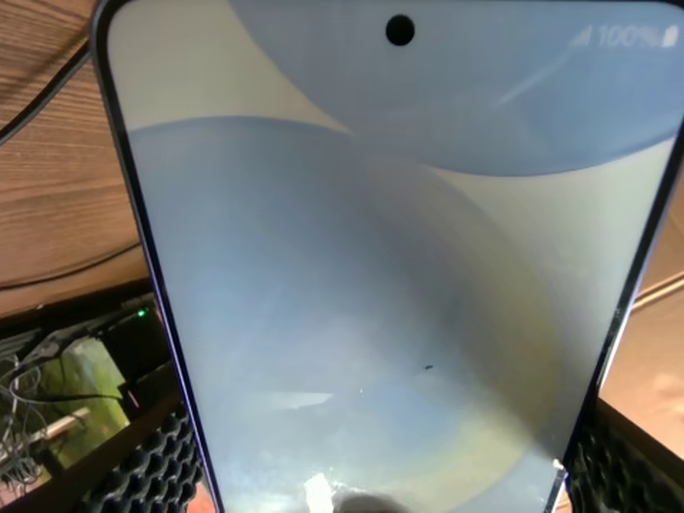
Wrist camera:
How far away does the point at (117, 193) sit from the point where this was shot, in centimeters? 32.9 cm
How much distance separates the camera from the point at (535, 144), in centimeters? 6.2 cm
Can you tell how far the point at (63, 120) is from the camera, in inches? 9.3 in
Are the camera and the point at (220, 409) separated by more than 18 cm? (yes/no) No
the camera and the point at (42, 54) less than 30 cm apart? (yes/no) Yes
